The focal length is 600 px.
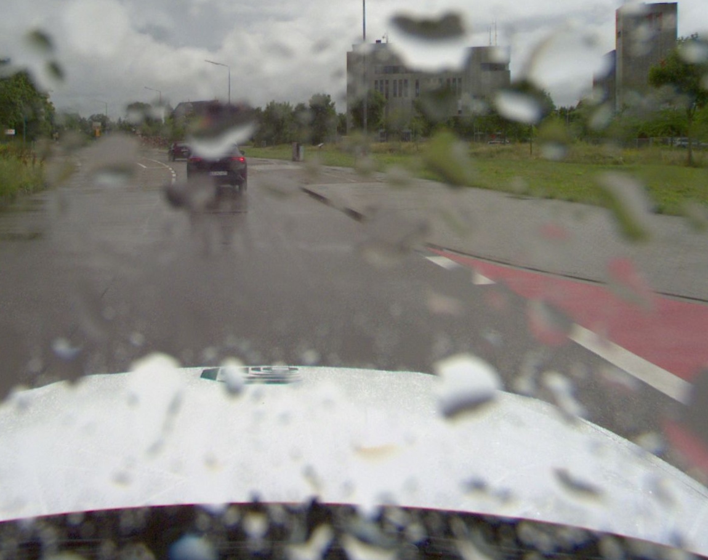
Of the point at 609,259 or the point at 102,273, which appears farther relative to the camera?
the point at 609,259

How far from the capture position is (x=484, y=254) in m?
8.32

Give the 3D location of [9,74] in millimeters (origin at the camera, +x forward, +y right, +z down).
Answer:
(52841, -34861, -19737)

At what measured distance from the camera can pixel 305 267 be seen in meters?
7.28

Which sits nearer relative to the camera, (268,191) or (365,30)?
(268,191)

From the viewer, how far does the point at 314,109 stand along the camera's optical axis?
2774 inches

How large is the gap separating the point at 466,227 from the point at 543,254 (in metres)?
2.09

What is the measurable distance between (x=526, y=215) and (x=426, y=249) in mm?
3563

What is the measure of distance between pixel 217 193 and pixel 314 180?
478 centimetres

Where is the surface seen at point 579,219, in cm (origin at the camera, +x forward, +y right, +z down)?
(1074, 359, -107)

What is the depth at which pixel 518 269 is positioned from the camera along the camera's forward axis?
24.2 feet

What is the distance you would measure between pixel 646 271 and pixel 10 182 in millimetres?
15334

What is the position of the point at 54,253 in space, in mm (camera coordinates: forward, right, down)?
(7796, -4143, -283)

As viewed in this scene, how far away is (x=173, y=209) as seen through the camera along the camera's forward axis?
15927 mm

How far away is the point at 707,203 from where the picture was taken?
1362cm

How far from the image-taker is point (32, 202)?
59.8ft

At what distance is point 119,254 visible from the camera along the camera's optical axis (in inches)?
305

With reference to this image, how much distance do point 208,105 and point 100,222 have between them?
45.4 metres

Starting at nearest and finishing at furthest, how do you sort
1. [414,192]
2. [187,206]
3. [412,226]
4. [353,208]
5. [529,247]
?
[529,247], [412,226], [353,208], [187,206], [414,192]

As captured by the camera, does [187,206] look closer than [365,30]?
Yes

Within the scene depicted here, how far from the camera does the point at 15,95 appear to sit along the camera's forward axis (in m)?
52.0

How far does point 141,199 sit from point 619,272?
37.6 feet

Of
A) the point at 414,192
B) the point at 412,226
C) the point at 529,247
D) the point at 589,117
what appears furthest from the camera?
the point at 589,117
